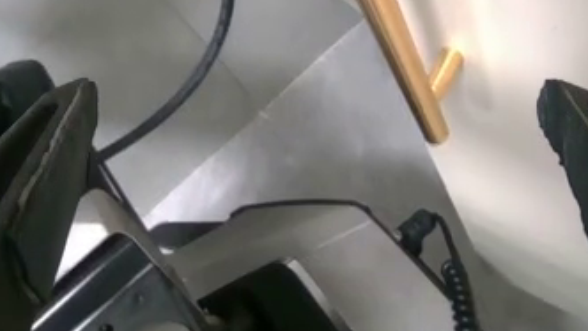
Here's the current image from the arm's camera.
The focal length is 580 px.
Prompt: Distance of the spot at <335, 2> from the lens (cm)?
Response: The depth is 91.5 cm.

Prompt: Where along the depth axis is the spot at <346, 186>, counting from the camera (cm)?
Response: About 88.6 cm from the camera.

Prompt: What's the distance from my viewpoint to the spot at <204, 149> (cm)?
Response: Around 99.1 cm.

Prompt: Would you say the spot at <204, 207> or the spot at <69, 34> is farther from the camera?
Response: The spot at <204, 207> lies farther out.

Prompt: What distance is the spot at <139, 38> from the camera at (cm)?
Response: Looks like 76.3 cm.

